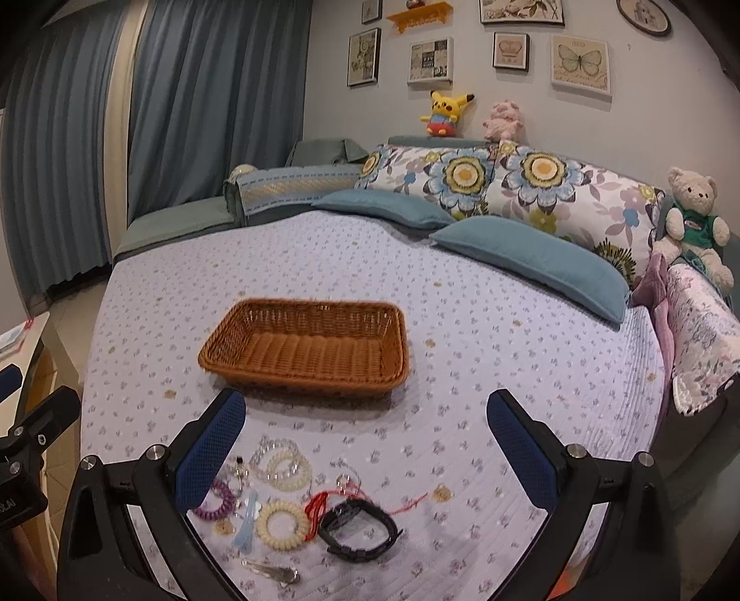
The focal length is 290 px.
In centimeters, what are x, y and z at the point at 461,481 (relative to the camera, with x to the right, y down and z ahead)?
(10.0, 19.7, 25.8)

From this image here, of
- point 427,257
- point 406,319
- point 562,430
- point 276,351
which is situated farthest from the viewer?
point 427,257

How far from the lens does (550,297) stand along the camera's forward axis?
2.080 ft

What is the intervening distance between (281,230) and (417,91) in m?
1.147

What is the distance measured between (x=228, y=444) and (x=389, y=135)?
1.864 meters

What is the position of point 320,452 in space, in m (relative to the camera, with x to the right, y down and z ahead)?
(-0.058, 0.177, 0.299)

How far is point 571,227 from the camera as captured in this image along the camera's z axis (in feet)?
2.357

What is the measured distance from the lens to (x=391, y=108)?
1502 millimetres

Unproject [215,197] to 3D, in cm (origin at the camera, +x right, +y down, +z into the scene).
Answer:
(-130.6, -88.6, 207.0)

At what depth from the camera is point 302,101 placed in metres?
2.113

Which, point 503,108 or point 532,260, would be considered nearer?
point 532,260

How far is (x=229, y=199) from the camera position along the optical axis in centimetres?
143.1

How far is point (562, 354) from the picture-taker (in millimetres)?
468

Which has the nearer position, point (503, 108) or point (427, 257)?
point (427, 257)

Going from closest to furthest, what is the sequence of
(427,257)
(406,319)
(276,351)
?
(276,351), (406,319), (427,257)

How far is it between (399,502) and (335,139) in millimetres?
2125

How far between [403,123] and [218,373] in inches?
66.17

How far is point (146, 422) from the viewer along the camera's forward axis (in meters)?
0.279

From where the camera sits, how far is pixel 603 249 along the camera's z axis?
2.131ft

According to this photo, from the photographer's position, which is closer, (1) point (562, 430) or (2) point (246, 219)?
(1) point (562, 430)

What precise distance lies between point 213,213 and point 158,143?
3.107 feet

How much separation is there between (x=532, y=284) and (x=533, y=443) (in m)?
0.736

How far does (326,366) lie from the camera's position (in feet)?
1.347
